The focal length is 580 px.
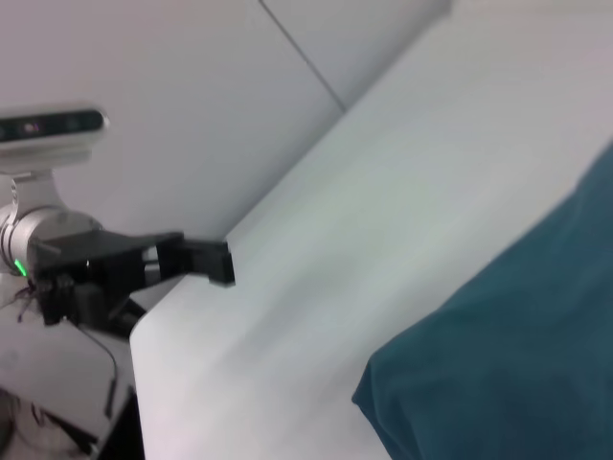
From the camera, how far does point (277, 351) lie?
20.65 inches

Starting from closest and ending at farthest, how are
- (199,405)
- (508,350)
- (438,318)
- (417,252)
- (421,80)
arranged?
(508,350) < (438,318) < (417,252) < (199,405) < (421,80)

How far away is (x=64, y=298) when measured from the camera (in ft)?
1.170

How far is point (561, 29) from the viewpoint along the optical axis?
54.2 centimetres

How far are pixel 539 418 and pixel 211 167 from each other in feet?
1.958

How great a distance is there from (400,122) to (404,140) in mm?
42

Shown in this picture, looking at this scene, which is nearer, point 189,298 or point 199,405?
point 199,405

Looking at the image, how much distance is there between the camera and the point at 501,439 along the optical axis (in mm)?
324

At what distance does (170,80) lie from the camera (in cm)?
75.8

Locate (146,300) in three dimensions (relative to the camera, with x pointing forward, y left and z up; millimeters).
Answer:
(828, 236, -98)

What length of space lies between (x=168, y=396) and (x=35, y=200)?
0.261m

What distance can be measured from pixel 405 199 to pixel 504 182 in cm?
10.4

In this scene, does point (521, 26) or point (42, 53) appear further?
point (42, 53)

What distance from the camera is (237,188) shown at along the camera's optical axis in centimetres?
83.8

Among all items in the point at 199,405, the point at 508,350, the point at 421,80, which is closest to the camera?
the point at 508,350

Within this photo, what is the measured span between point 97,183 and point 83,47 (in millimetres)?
170

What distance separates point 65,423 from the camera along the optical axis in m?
1.810

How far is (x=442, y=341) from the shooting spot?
39.2cm

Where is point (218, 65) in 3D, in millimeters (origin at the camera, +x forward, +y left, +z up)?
(774, 124, 221)

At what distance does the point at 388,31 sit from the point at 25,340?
4.639 feet

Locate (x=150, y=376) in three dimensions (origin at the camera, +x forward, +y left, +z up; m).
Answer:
(0.664, 0.184, -0.164)

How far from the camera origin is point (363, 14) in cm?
81.5
